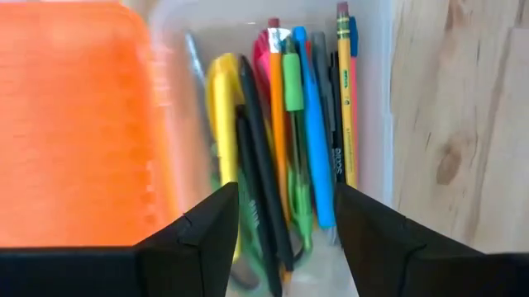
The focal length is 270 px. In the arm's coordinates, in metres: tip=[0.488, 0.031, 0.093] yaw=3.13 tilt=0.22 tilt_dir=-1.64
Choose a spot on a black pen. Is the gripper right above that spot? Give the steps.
Black pen: pixel (335, 67)
Where the gripper would land: (281, 168)
Offset right in the picture ≈ 0.034 m
Offset up in the picture ≈ 0.064 m
Picture right, in the arm's axes = (cos(yaw), sin(yaw)) = (cos(3.13), sin(3.13)) = (-1.000, 0.012)
Picture up, in the arm's axes = (-sin(yaw), cos(yaw)) = (-0.012, -1.000)
Move = offset right × picture right + offset up × picture up = 0.034 × (-1.000, 0.012) + 0.064 × (-0.012, -1.000) = (-0.035, -0.064) m
Goal = tip + move = (0.488, 0.031) + (-0.035, -0.064) = (0.453, -0.033) m
Distance to move = √((-0.035)² + (-0.064)²) = 0.073 m
Lined up (within 0.02 m)? 0.073 ≥ 0.02, so no
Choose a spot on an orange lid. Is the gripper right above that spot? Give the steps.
Orange lid: pixel (81, 198)
Where the gripper would land: (281, 168)
Offset right in the picture ≈ -0.138 m
Offset up in the picture ≈ -0.022 m
Picture right, in the arm's axes = (cos(yaw), sin(yaw)) = (cos(3.13), sin(3.13)) = (-1.000, 0.012)
Picture up, in the arm's axes = (-sin(yaw), cos(yaw)) = (-0.012, -1.000)
Move = offset right × picture right + offset up × picture up = -0.138 × (-1.000, 0.012) + (-0.022) × (-0.012, -1.000) = (0.138, 0.020) m
Goal = tip + move = (0.488, 0.031) + (0.138, 0.020) = (0.626, 0.051) m
Distance to move = √(0.138² + 0.020²) = 0.139 m
Lined up (within 0.02 m)? 0.139 ≥ 0.02, so no
